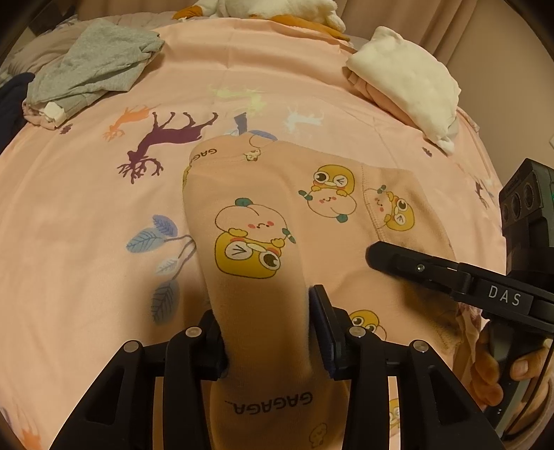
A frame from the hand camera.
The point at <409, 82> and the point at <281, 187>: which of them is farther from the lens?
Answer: point at <409, 82>
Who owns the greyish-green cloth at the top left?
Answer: Can't tell from the photo.
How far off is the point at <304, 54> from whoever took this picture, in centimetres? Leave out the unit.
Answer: 32.9
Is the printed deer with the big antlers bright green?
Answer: No, the printed deer with the big antlers is dark purple.
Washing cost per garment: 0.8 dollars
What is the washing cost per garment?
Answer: The washing cost is 0.8 dollars per garment.
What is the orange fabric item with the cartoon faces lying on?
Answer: A peach sheet with animal prints
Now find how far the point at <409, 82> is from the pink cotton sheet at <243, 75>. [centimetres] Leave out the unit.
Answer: 32.1
